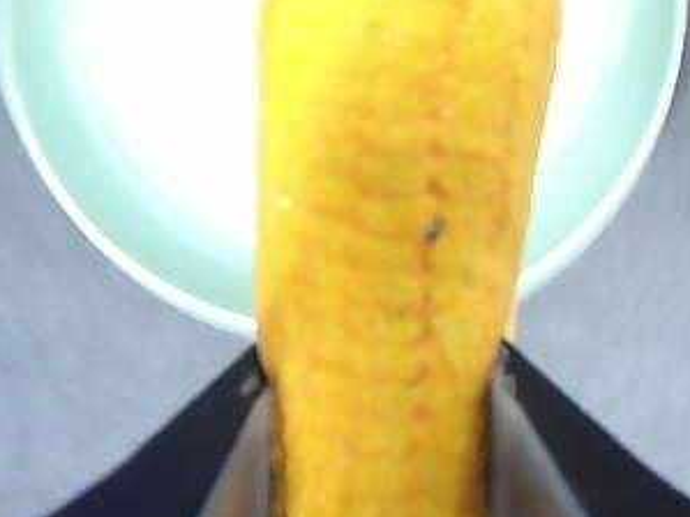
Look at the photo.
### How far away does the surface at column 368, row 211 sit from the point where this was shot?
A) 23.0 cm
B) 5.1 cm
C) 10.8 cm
C) 10.8 cm

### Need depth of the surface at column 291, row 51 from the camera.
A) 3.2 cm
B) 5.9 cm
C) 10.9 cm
C) 10.9 cm

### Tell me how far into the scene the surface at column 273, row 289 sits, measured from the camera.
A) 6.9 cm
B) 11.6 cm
B) 11.6 cm

